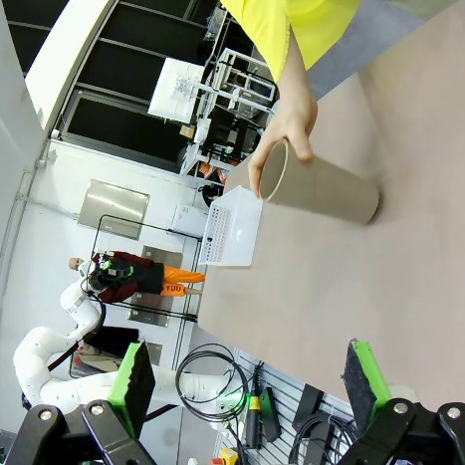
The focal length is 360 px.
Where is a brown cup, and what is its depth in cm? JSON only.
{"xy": [314, 185], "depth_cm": 46.8}
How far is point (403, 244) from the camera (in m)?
0.45
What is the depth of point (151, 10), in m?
4.44
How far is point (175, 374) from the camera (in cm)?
104.5
